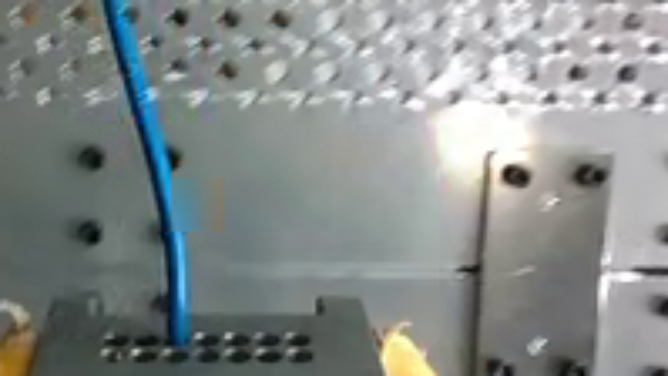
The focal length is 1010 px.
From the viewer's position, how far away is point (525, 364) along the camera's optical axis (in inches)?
17.04

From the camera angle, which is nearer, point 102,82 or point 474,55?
point 102,82

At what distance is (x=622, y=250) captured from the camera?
0.439 m

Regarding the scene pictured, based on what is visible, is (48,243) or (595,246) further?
(595,246)

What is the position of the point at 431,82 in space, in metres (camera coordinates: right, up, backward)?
(0.038, 0.042, -0.416)

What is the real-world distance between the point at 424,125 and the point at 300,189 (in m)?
0.056

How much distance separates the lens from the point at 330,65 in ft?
1.340

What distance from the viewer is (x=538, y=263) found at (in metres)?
0.428

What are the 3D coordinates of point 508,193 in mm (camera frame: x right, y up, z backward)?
(69, -2, -423)

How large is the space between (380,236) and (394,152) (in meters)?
0.035

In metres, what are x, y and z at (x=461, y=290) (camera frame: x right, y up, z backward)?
(0.052, -0.043, -0.429)

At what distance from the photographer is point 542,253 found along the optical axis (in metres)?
0.428

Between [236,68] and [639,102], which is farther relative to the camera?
[639,102]

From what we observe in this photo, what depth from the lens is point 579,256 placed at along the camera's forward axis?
0.430 metres

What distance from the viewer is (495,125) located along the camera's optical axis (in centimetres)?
42.2

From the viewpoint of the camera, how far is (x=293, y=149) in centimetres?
40.8

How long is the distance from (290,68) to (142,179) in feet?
0.241

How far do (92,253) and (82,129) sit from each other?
1.98 inches

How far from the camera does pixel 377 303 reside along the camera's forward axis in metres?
0.423

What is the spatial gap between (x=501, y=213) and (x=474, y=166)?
0.022 m

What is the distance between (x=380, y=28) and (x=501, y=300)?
0.399 ft
